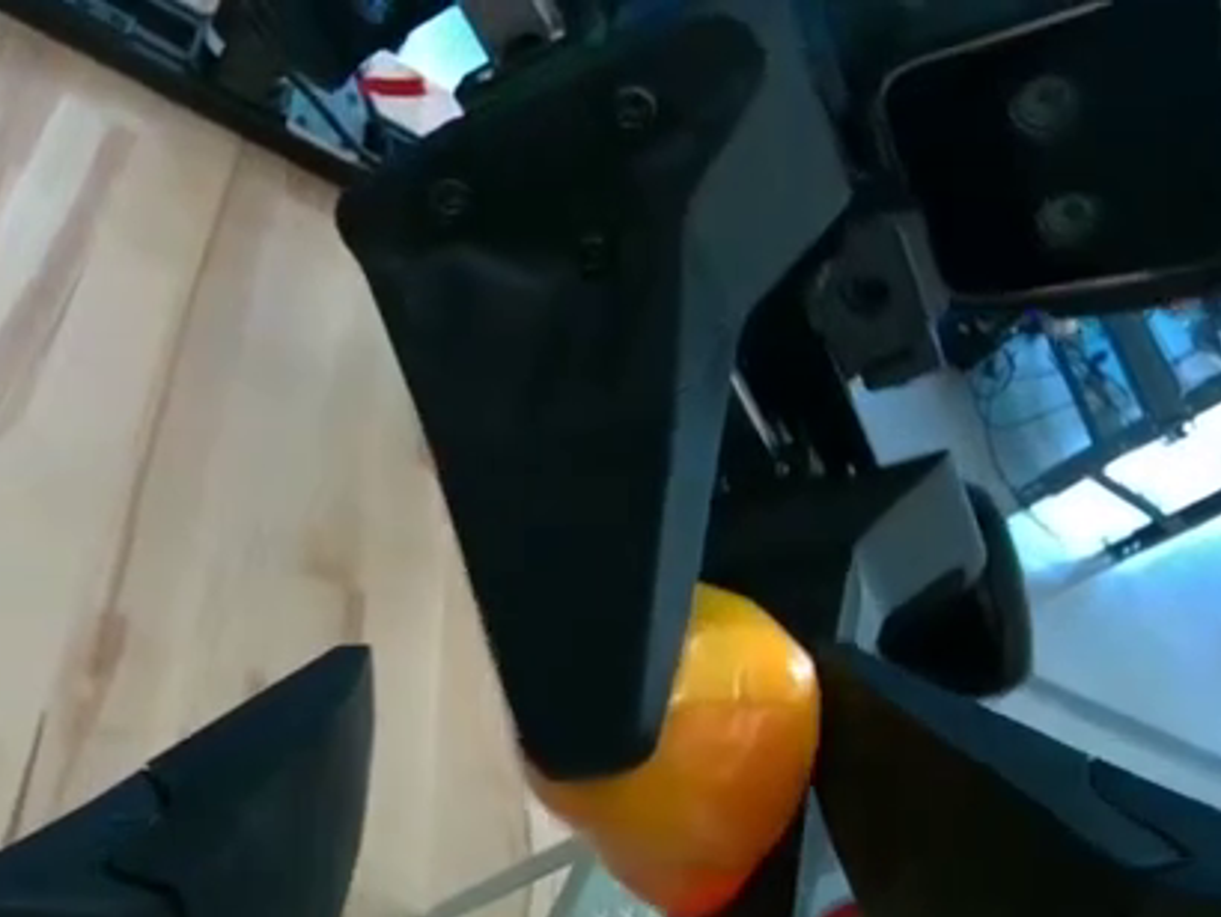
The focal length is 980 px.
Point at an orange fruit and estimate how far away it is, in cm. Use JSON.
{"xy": [698, 745], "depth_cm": 8.9}
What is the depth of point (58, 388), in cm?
45.1
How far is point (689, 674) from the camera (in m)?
0.091
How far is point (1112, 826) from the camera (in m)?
0.065
